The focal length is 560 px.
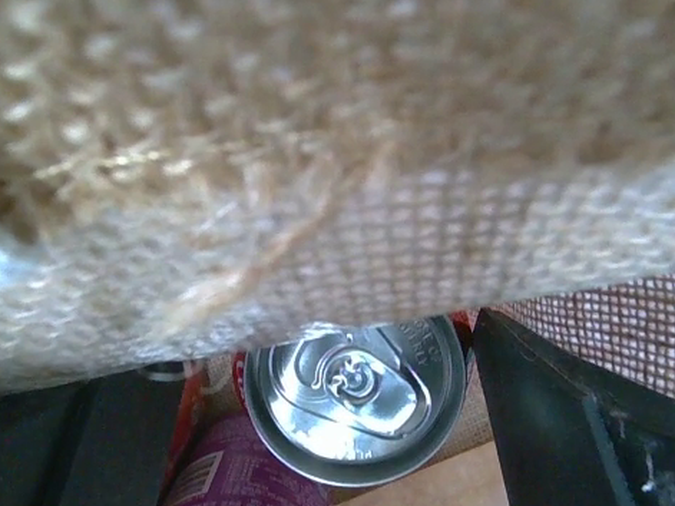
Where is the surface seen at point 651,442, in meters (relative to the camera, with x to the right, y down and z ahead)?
(0.037, 0.022, 0.065)

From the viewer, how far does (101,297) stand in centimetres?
6.6

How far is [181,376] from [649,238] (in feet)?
0.364

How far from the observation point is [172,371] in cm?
13.2

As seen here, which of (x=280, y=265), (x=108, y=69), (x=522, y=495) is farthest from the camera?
(x=522, y=495)

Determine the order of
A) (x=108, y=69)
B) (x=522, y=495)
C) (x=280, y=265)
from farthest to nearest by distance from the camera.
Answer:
(x=522, y=495) → (x=280, y=265) → (x=108, y=69)

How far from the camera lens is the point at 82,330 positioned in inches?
2.82

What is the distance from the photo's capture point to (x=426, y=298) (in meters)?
0.077

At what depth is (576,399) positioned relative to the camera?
0.085 metres

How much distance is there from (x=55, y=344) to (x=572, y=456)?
0.078 metres

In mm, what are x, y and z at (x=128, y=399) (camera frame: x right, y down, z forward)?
(-39, 28, 106)

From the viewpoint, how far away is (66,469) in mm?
83

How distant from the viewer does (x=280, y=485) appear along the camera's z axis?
0.612ft

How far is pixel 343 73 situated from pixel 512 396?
9.1 centimetres

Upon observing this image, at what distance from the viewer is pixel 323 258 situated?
0.066 metres

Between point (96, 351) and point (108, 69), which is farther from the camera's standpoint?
point (96, 351)

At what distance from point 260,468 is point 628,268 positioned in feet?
0.500

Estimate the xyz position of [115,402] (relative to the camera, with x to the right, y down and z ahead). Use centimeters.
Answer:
(-3.9, 2.7, 10.0)

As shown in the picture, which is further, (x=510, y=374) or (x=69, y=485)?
(x=510, y=374)

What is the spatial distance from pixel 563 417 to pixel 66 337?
0.076 metres

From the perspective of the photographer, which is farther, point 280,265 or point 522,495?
point 522,495

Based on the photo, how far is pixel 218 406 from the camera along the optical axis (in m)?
0.244
